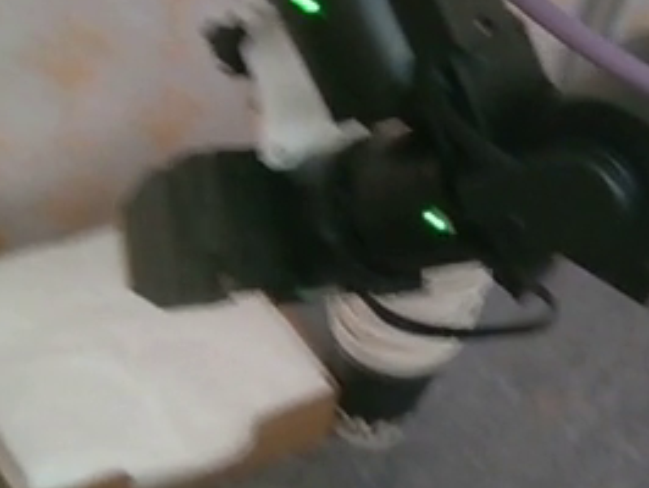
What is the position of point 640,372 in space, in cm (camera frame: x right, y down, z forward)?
(26.5, 10.7, 77.3)

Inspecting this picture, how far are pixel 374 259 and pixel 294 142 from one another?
6.6 centimetres

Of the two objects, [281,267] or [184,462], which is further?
[184,462]

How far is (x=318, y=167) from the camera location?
1.282 feet

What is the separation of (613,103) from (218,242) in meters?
0.184

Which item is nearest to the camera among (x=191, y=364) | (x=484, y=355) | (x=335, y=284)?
(x=335, y=284)

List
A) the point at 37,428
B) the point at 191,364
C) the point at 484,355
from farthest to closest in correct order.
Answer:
the point at 484,355, the point at 191,364, the point at 37,428

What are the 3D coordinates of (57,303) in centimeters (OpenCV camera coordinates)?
(-17.2, 4.1, 66.7)

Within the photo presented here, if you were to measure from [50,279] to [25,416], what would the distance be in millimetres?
126

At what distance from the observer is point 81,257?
705 millimetres

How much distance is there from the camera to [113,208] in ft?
2.551

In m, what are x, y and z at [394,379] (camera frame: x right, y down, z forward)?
(0.045, 0.087, 0.611)

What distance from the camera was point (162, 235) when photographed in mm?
422

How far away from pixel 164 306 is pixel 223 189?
0.061m

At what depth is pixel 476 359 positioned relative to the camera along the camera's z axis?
0.751m

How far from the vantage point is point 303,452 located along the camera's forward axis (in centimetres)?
66.0

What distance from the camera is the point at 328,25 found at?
1.055 ft

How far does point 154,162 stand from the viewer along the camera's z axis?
2.520ft

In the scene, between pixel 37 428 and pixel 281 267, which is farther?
pixel 37 428

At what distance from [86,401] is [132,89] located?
0.759ft

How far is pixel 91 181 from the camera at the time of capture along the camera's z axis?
74.2 centimetres

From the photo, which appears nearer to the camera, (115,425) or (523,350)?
(115,425)

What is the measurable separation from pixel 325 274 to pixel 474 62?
121mm
